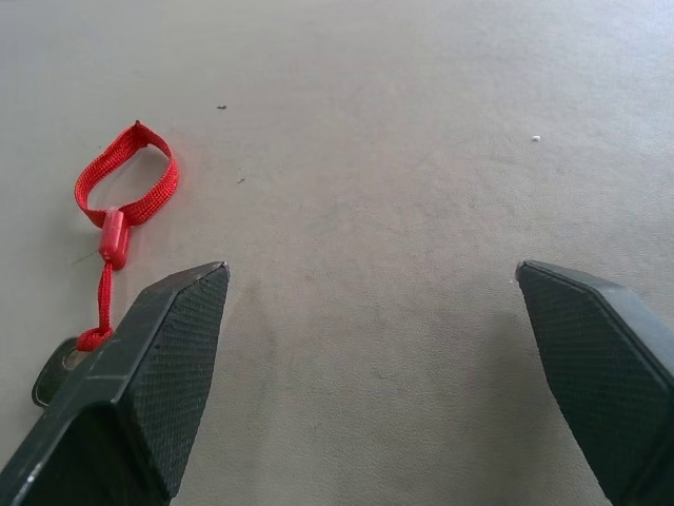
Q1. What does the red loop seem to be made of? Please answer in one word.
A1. Fabric

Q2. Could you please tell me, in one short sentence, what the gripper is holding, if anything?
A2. The gripper isn't holding anything between its fingers.

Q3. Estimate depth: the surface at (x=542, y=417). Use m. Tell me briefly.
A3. 0.087 metres or so.

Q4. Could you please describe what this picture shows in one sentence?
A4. Two dark gripper fingers are open above a plain grey surface, with a looped red cord attached to a small dark object lying partly behind the left finger.

